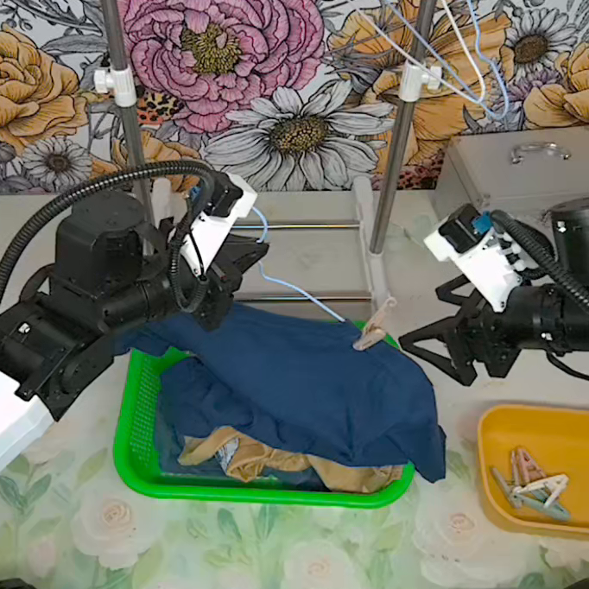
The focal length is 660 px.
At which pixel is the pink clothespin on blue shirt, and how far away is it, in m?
(527, 468), 0.887 m
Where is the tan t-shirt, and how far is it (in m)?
(243, 460), 0.804 m
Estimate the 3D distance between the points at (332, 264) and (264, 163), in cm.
24.0
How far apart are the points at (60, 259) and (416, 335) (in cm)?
33.1
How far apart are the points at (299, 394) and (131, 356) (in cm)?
27.0
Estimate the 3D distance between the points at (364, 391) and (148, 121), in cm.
63.8
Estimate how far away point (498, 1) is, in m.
0.983
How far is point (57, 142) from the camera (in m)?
1.183
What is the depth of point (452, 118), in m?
1.152
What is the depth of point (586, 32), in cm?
102.6
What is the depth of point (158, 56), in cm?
105.3
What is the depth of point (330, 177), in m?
1.255
